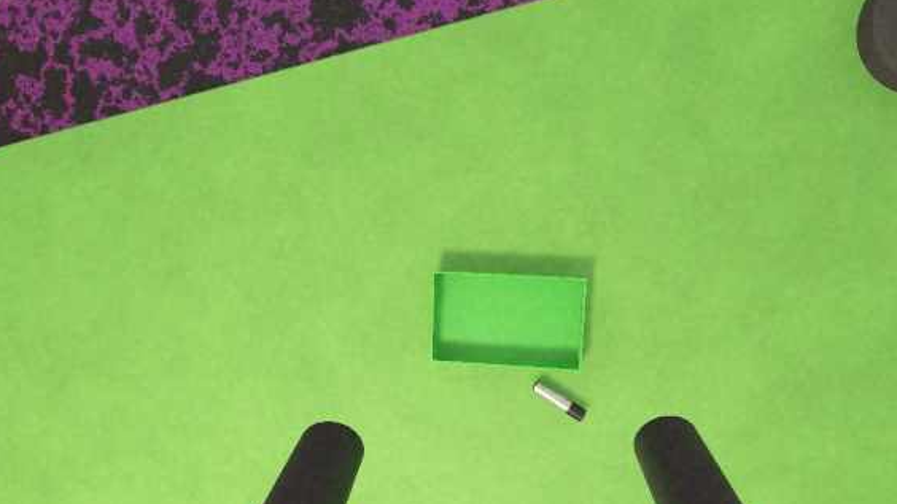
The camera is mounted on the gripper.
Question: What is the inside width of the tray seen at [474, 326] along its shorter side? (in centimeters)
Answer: 7 centimeters

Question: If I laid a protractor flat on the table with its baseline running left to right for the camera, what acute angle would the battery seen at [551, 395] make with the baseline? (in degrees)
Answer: 32 deg

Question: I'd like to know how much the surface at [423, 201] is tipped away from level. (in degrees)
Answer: 0 deg

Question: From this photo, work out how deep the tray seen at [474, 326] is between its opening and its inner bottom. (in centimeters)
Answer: 2 centimeters

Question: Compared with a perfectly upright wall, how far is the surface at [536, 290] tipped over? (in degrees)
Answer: 90 deg

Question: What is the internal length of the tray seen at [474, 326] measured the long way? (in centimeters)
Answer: 11 centimeters

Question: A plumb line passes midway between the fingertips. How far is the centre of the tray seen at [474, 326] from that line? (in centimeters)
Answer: 2 centimeters

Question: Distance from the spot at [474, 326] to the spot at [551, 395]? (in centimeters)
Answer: 8 centimeters

